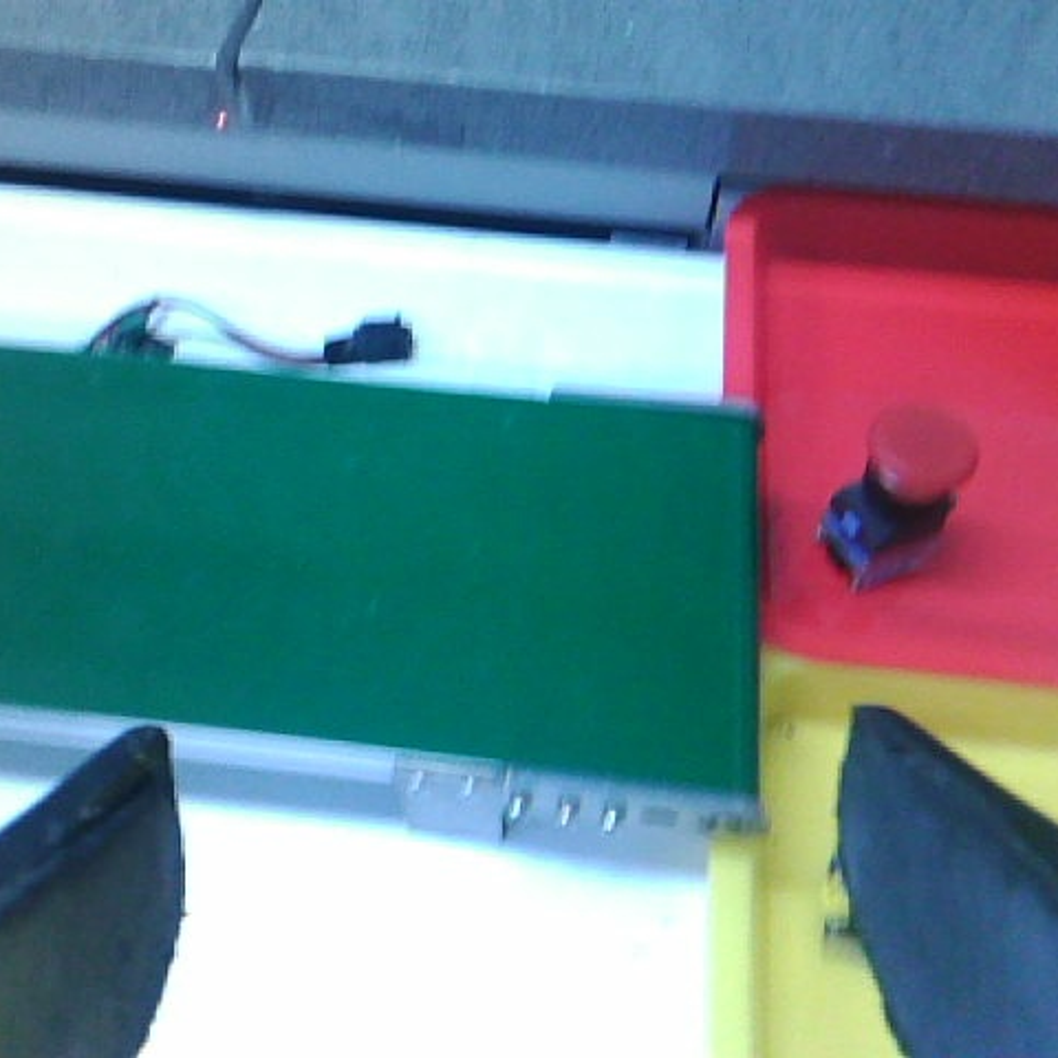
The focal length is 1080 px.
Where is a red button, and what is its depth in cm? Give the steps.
Pixel: (922, 452)
Opposite edges: (869, 455), (977, 455)
Apparent size = 977 - 869 = 108 px
Actual size ≈ 3.6 cm
Depth = focal length * actual size / apparent size = 1080 * 3.6 / 108 = 36.0 cm
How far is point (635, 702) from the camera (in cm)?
34.0
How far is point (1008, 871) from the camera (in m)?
0.08
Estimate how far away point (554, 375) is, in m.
0.50
